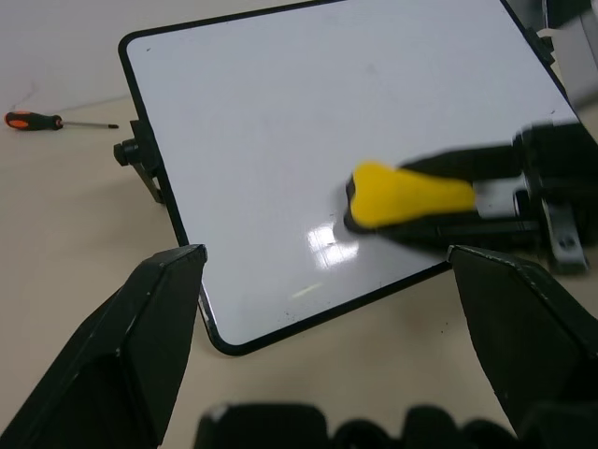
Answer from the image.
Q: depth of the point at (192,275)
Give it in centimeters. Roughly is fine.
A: 9 centimeters
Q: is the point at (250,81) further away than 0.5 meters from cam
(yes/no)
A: No
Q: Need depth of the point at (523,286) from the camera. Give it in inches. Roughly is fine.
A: 3 inches
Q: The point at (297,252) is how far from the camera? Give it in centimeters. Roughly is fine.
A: 20 centimeters
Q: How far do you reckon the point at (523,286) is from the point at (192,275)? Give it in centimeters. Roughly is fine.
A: 7 centimeters
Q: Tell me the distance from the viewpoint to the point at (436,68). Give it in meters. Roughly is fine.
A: 0.25 meters
